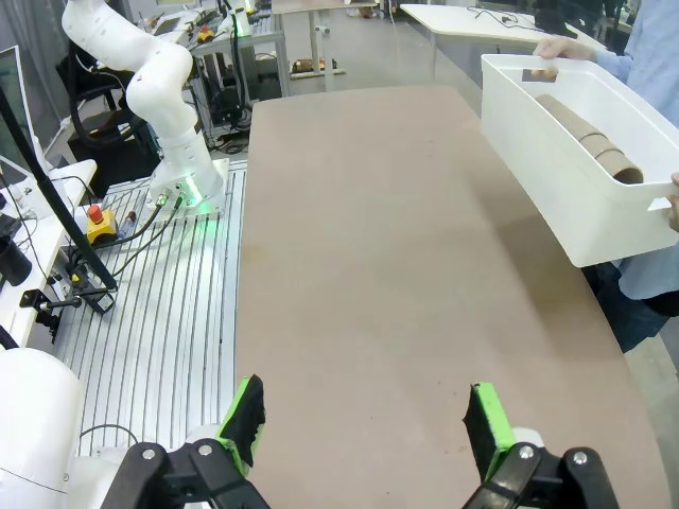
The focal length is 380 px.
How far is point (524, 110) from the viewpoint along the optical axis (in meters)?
0.443

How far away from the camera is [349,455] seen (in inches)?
17.19

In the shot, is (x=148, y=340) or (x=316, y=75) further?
(x=316, y=75)

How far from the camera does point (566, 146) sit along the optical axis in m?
0.370

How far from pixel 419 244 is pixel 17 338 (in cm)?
84.5

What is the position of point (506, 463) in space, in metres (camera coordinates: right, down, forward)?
(0.041, 0.049, 0.079)

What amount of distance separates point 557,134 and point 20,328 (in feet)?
3.327

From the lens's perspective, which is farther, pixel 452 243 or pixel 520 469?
pixel 452 243

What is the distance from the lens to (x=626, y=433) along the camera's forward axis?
401mm

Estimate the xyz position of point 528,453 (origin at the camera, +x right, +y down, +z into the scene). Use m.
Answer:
(0.049, 0.048, 0.081)

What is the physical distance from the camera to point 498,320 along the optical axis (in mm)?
543

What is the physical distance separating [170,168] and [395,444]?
83.5 cm

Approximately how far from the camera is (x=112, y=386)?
648 millimetres

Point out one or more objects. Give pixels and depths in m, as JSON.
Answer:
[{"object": "basket", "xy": [562, 159], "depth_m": 0.386}]

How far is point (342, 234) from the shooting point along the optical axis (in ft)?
2.211

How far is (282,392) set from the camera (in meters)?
0.495

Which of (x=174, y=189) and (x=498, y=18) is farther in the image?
(x=498, y=18)

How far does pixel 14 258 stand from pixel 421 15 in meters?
2.058
